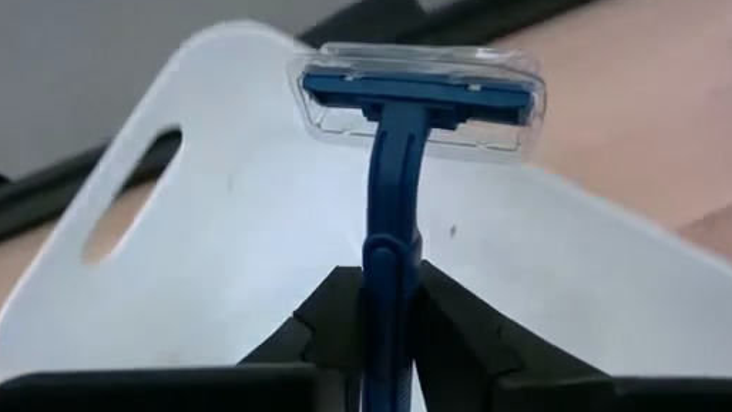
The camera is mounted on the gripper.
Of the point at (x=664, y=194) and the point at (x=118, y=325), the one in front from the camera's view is the point at (x=118, y=325).
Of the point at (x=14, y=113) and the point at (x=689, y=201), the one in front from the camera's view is the point at (x=689, y=201).
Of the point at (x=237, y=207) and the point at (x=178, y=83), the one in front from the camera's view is the point at (x=178, y=83).
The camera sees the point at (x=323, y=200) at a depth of 8 in.
